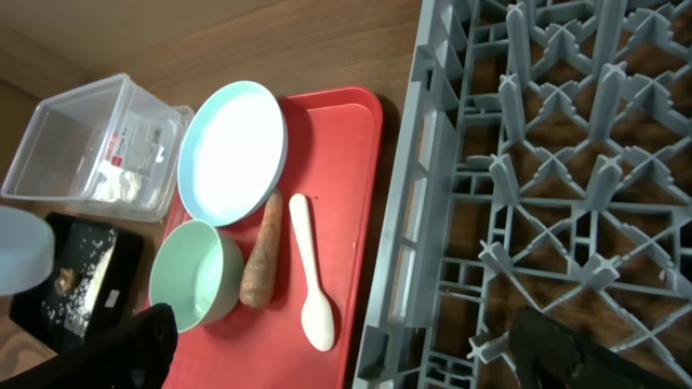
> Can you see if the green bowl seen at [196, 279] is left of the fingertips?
Yes
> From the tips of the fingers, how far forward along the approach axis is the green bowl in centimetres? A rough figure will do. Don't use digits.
Twenty-six centimetres
